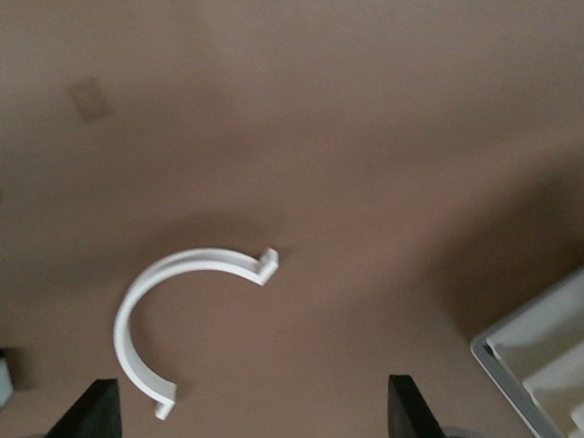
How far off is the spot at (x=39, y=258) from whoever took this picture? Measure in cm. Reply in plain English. About 37.8 centimeters from the camera.
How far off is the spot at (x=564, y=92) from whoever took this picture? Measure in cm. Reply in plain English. About 39.5 centimeters from the camera.
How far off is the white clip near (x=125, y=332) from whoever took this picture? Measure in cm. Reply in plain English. About 39.9 centimeters from the camera.
